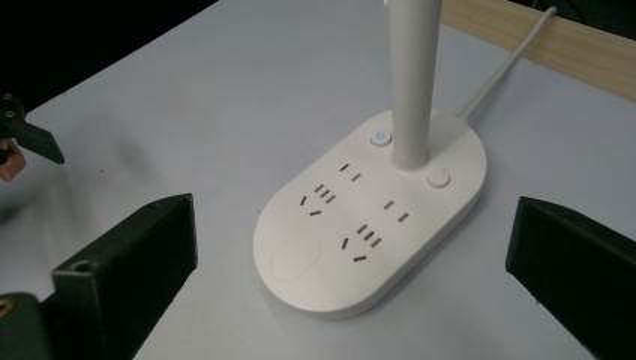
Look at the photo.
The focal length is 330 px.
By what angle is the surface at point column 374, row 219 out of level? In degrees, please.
around 0 deg
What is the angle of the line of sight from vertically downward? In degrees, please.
around 34 deg
